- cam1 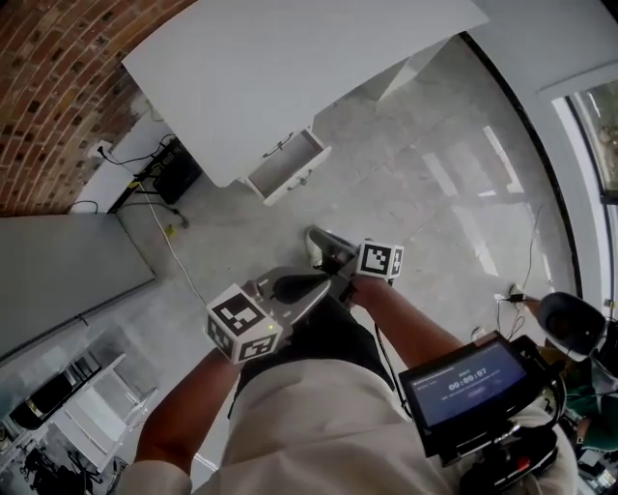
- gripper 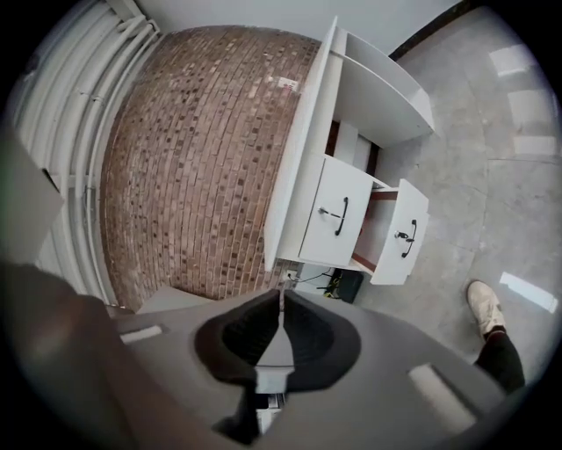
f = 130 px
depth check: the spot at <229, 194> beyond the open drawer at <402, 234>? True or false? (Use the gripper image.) True.
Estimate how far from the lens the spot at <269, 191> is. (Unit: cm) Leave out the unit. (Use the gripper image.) 91.1
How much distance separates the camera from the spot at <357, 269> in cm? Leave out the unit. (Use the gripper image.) 43.6
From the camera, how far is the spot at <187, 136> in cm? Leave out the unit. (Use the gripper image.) 75.3
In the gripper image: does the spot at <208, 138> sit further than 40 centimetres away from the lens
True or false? True.
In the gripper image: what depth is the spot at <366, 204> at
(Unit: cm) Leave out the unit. 38.5
